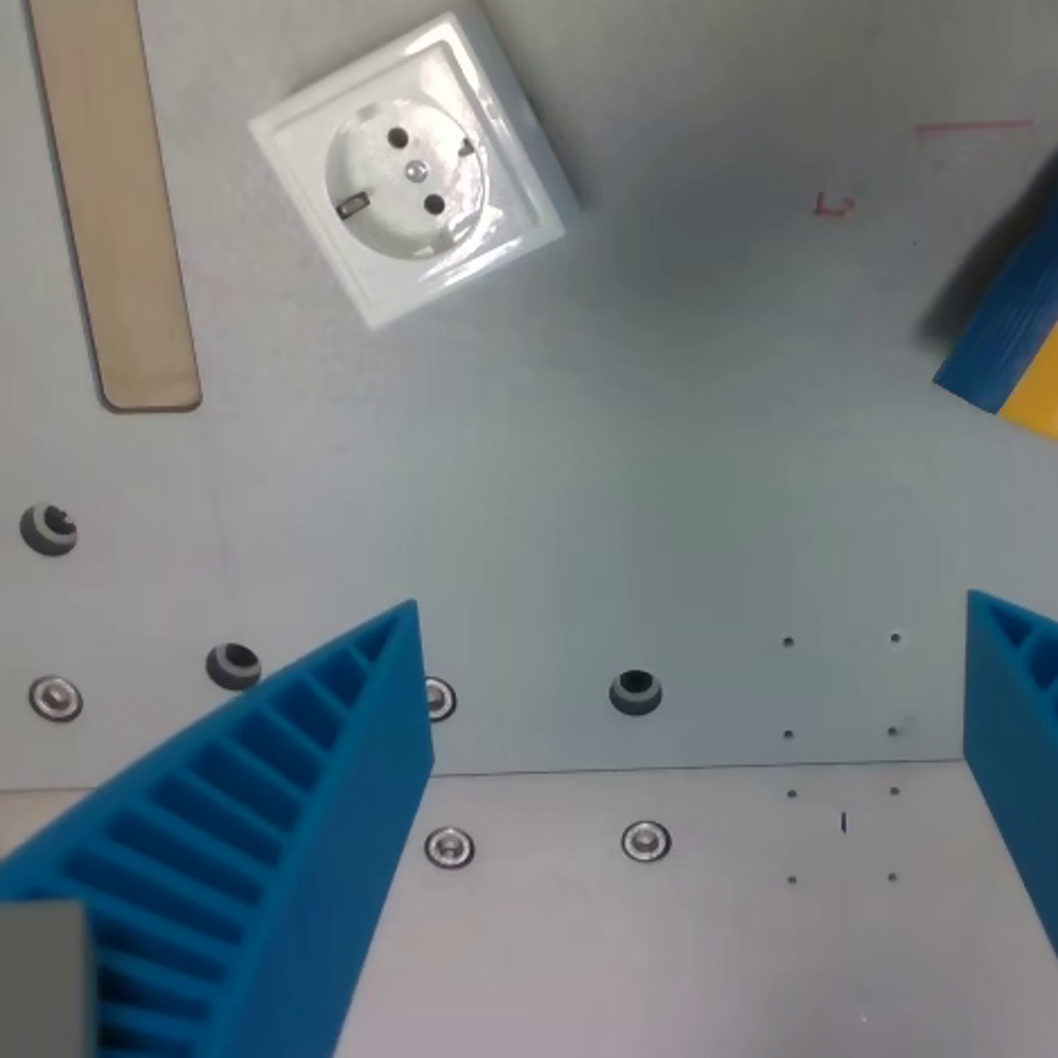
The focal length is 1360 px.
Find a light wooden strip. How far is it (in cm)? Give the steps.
Pixel: (116, 177)
Edges: (61, 201), (166, 183)
Apparent span = sqrt((166 - 61)^2 + (201 - 183)^2) = 107 px
Physical span ≈ 3.6 cm
Depth = focal length * physical span / apparent span = 1360 * 3.6 / 107 = 45.8 cm
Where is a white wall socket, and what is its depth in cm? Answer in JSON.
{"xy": [416, 168], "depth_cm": 41.4}
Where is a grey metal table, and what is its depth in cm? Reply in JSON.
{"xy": [720, 382], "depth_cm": 49.2}
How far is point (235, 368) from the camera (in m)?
0.490
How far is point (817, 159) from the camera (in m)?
0.458
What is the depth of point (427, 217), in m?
0.420
